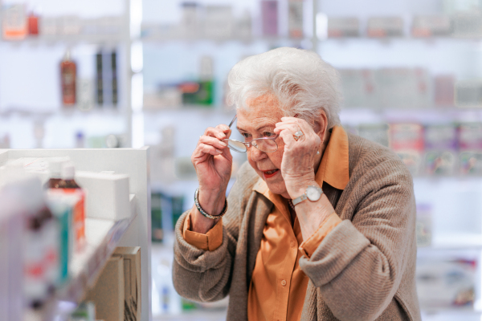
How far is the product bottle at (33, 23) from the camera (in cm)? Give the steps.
Endpoints: (32, 12), (32, 35)
Physical span ≈ 14.4 cm
Span in the image = 35 − 12 = 23 px
Focal length ≈ 420 px
Distance from the camera = focal length × physical span / span in the image = 420 × 14.4 / 23 = 263.0 cm
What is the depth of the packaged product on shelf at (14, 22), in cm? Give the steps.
Endpoints: (14, 4), (14, 40)
Physical span ≈ 21.9 cm
Span in the image = 40 − 4 = 36 px
Distance from the camera = focal length × physical span / span in the image = 420 × 21.9 / 36 = 255.5 cm
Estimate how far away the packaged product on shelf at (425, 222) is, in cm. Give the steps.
Endpoints: (424, 204), (424, 246)
Physical span ≈ 27.1 cm
Span in the image = 246 − 204 = 42 px
Distance from the camera = focal length × physical span / span in the image = 420 × 27.1 / 42 = 271.0 cm
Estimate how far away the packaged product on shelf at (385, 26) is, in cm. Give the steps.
Endpoints: (367, 27), (403, 26)
Physical span ≈ 22.3 cm
Span in the image = √((403 − 367)² + (27 − 26)²) = 36 px
Distance from the camera = focal length × physical span / span in the image = 420 × 22.3 / 36 = 260.2 cm
